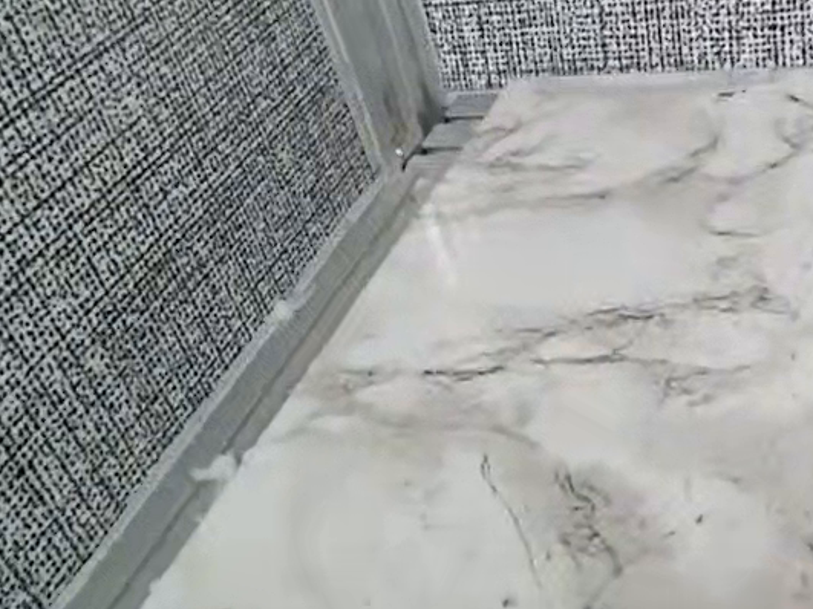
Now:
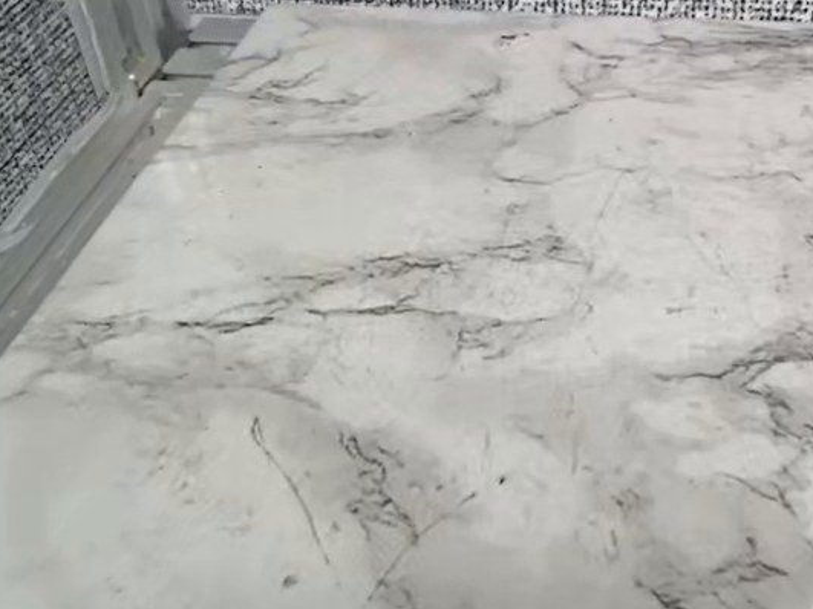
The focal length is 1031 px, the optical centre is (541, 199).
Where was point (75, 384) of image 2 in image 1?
[340, 425]
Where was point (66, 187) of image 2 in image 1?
[344, 252]
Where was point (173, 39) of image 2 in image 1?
[432, 116]
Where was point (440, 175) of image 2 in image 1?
[656, 231]
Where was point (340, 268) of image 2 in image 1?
[563, 321]
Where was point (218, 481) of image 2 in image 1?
[451, 512]
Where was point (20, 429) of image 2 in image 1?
[297, 462]
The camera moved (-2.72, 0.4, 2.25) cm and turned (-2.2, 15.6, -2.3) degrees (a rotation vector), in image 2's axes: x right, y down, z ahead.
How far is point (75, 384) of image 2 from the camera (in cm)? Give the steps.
Match in image 1: (340, 425)
Lens distortion: small, but non-square pixels can throw off triangulation
Depth by eye: about 29.1 cm
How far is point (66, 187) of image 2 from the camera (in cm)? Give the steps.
Match in image 1: (344, 252)
Lens distortion: small
Without the rotation = (344, 252) rotated by (2.2, -15.6, 2.3) degrees = (28, 201)
Parallax in x = 28 - 66 = -38 px
Pixels from centre = 28 - 541 = -513 px
Depth = (focal length * move right - pixels from centre * move ahead) / parallax = (1031 * (-2.72) - (-513) * 2.25) / (-38) = (-2804.32 - (-1154.25)) / (-38) = -1650.07 / (-38) = 43.4 cm
